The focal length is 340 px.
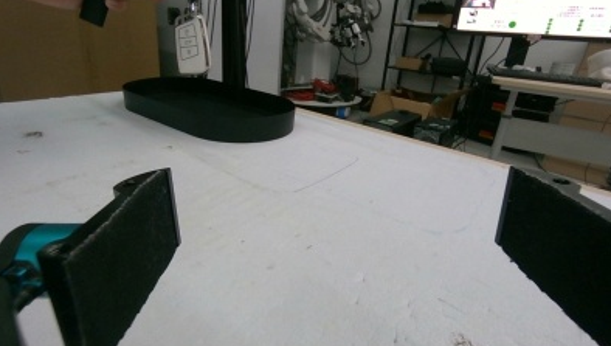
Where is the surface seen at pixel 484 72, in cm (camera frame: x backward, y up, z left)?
(-276.2, 82.9, -147.2)

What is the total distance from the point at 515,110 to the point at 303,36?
174.0 centimetres

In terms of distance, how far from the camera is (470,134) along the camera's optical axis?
8.500ft

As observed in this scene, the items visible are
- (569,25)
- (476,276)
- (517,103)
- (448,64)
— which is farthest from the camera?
(448,64)

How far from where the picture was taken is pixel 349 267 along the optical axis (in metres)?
0.210

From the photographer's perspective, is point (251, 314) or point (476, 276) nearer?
point (251, 314)

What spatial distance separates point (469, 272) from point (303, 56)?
10.196ft

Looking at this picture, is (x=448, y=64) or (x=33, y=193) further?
(x=448, y=64)

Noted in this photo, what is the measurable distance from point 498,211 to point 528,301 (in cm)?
11.1

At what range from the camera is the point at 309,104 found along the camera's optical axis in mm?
2964

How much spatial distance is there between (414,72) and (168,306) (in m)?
3.135

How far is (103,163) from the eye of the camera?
317 mm

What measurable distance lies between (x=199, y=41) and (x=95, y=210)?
20.9 cm

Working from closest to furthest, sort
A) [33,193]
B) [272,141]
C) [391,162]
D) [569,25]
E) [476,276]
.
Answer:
[476,276] → [33,193] → [391,162] → [272,141] → [569,25]

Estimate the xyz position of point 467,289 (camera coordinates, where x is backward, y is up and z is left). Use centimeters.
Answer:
(-20.0, -6.8, -9.5)

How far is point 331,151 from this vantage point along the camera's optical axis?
0.397 meters

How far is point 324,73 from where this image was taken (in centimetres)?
325.7

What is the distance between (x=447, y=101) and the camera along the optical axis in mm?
2477

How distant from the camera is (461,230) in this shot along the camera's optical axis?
0.259 metres

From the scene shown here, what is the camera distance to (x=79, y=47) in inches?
65.10

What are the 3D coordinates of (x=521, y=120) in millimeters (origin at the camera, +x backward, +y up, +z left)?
(-1580, 247, -1014)

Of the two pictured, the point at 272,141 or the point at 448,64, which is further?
the point at 448,64

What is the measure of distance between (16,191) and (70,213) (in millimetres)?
63
